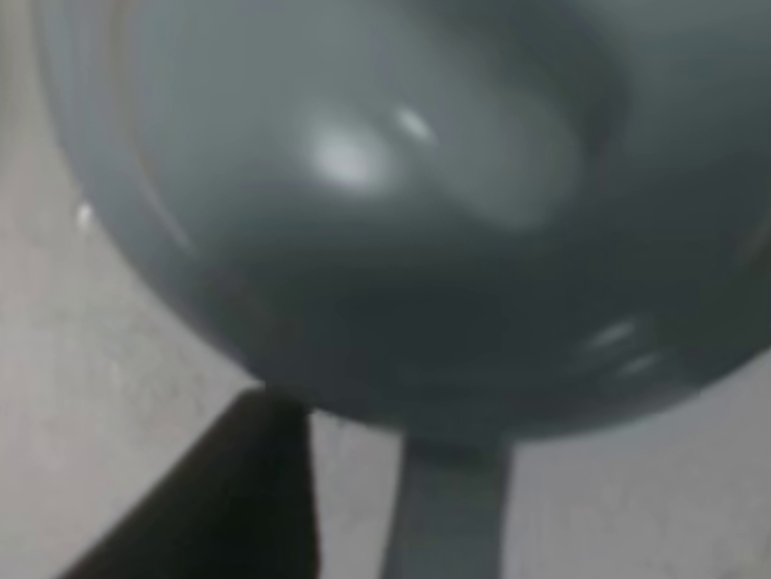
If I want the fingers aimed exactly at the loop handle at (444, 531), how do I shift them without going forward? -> I'd say 0.9 centimeters left and 4.3 centimeters down.
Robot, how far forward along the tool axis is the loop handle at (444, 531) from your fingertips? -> I'd say 3.7 centimeters.
